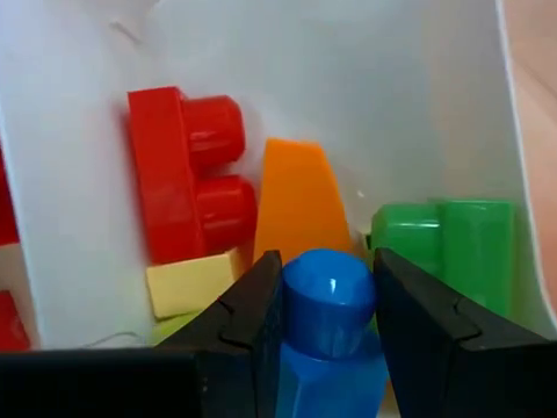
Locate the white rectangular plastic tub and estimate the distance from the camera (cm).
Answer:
(279, 70), 16.5 cm

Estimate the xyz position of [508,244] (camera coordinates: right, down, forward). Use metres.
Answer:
(0.066, 0.010, 0.104)

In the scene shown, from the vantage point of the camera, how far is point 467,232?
10.7 cm

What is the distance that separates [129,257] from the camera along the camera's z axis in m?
0.13

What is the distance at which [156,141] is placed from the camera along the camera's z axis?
0.451ft

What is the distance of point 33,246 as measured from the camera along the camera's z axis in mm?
97

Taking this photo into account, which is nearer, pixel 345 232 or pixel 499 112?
pixel 345 232

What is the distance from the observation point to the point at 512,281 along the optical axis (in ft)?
0.35

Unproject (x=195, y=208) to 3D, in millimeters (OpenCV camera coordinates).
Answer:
(-30, 0, 139)

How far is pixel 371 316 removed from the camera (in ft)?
0.31

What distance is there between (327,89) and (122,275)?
110 mm

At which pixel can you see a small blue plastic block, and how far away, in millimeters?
[326,316], 91 millimeters

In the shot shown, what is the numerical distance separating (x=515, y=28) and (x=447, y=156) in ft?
0.21

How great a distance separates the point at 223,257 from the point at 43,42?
3.40 inches

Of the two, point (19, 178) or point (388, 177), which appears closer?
point (19, 178)

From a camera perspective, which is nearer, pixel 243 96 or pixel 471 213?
pixel 471 213

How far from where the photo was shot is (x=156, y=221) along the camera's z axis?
13.9 cm

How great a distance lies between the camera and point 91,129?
0.419 ft

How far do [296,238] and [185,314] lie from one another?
0.158ft
